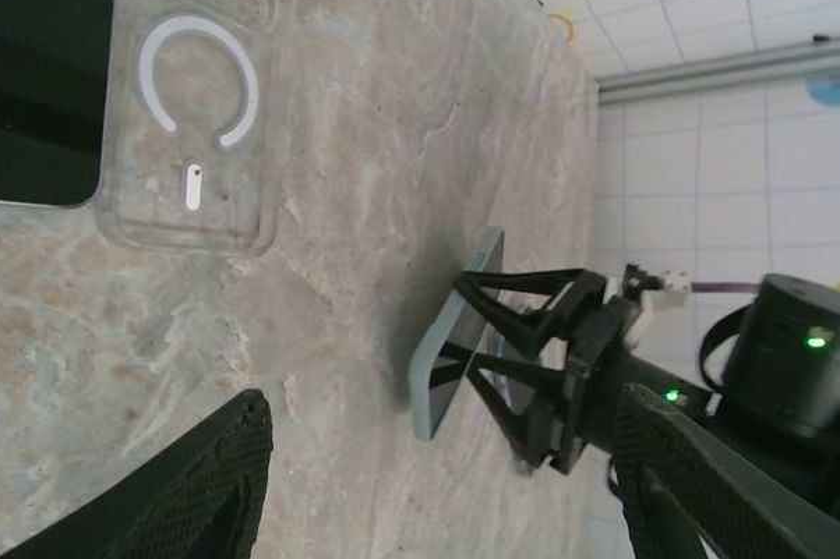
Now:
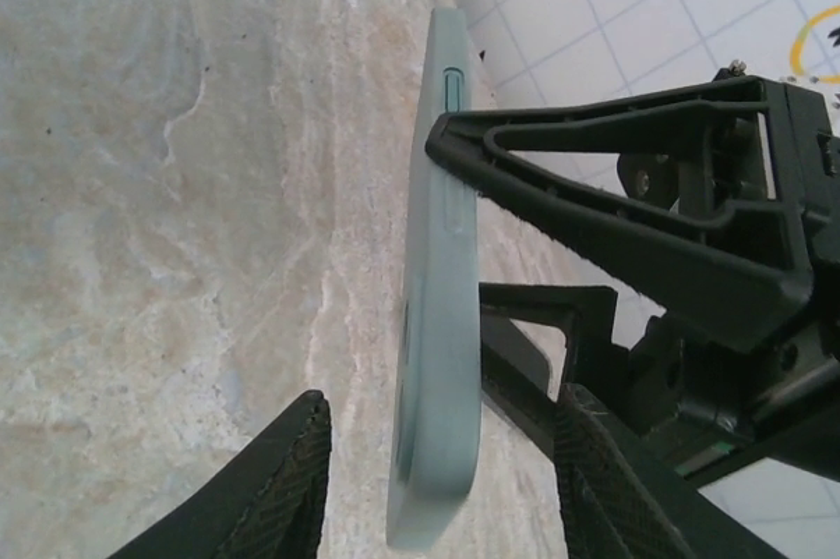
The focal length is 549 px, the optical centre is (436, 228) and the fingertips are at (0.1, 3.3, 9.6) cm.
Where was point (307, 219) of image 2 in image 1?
[467, 237]
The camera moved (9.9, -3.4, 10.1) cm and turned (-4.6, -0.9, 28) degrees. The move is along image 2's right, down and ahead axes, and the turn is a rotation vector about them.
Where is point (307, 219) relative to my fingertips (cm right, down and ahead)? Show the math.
Same point in image 1: (467, 237)
Lens distortion: small
Without the rotation = (467, 237) rotated by (4.6, 0.9, -28) degrees = (465, 177)
Shift in x = 465 − 307 = 158 px
Pixels from centre = 465 − 436 = 29 px
Depth = (focal length × move right − pixels from centre × move ahead) ÷ shift = (549 × 9.9 − 29 × 10.1) ÷ 158 = (5435.1 − 292.9) ÷ 158 = 5142.2 ÷ 158 = 32.5 cm
Right of the camera = (x − centre x) × depth ÷ focal length = (307 − 436) × 32.5 ÷ 549 = -7.6 cm
Down from the camera = (y − centre y) × depth ÷ focal length = (219 − 228) × 32.5 ÷ 549 = -0.5 cm
From the fingertips = (right, down, depth) − fingertips = (-7.6, -0.5, 32.5) − (0.1, 3.3, 9.6) = (-7.7, -3.8, 22.9) cm
Between the fingers? no
